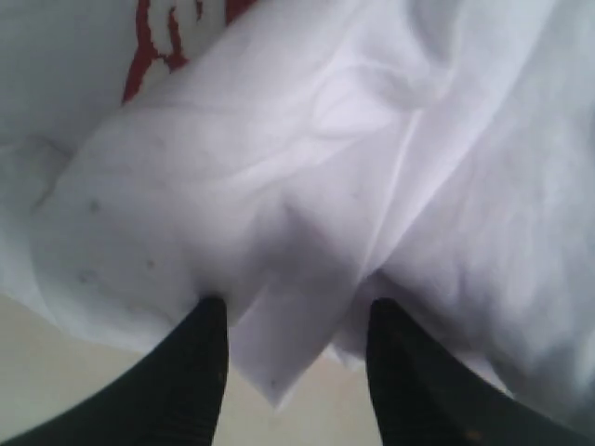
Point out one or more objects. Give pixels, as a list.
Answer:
- cloth [307, 168]

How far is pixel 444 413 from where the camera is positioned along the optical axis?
0.227ft

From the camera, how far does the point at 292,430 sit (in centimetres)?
18.0

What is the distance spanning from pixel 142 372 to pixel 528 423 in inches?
2.44

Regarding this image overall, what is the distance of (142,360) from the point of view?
8.5 centimetres

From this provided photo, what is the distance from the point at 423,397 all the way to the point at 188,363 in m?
0.042

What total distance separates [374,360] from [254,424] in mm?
96

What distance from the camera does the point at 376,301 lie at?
11.4 centimetres

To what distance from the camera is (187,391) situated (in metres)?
0.081

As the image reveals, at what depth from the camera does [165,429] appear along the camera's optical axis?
0.068 meters

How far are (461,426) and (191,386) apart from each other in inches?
1.83

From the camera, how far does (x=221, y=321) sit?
0.108m

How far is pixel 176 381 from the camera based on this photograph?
7.8 centimetres

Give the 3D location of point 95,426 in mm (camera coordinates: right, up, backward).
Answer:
(-28, -30, -64)

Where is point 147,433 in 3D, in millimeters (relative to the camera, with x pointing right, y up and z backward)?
(-20, -31, -62)
